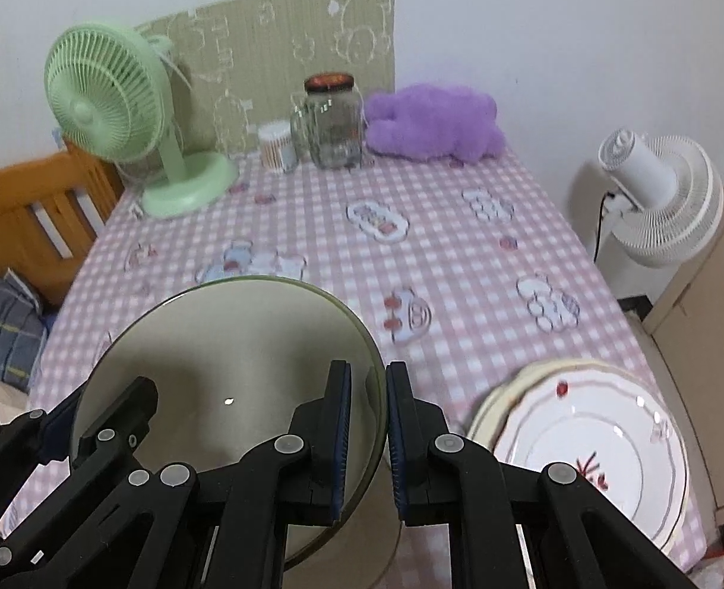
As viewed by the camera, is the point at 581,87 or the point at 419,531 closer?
the point at 419,531

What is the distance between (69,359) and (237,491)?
42.0 cm

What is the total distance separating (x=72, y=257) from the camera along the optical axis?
0.71 meters

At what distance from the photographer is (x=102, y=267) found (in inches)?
16.80

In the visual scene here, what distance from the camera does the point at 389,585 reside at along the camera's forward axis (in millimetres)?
201

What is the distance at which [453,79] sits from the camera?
0.54 m

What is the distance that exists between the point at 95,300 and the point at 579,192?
0.96m

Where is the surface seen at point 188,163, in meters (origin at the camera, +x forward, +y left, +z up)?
(0.552, 0.300, 0.224)

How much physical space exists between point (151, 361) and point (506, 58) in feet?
2.18

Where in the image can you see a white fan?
(658, 194)

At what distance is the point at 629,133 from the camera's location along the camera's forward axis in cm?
46.7

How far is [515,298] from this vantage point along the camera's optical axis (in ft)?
1.20

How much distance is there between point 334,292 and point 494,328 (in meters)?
0.17

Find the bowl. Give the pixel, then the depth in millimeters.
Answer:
[243, 366], 148 millimeters

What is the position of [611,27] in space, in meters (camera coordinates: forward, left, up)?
(0.428, -0.474, 0.500)

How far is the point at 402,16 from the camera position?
0.45m

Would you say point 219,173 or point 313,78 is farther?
point 219,173

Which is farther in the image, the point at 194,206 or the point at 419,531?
the point at 194,206

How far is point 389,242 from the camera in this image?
0.43 m
